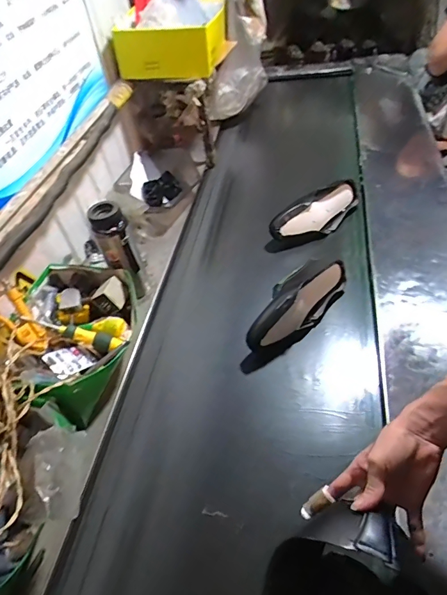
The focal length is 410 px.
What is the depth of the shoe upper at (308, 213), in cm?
115.2
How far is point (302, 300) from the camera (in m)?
0.881
